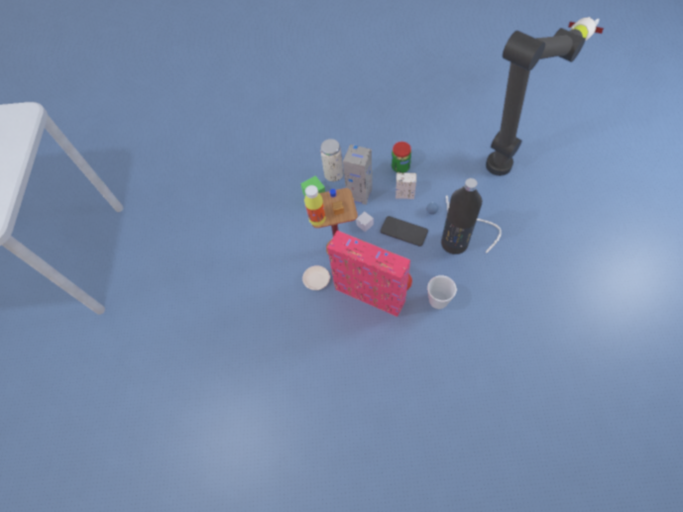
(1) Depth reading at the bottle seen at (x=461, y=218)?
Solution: 4.3 ft
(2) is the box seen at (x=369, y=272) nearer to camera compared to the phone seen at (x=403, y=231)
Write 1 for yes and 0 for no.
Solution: 1
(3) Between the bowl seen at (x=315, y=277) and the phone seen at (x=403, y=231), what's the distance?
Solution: 1.1 ft
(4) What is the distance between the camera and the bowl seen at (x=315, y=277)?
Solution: 4.9 ft
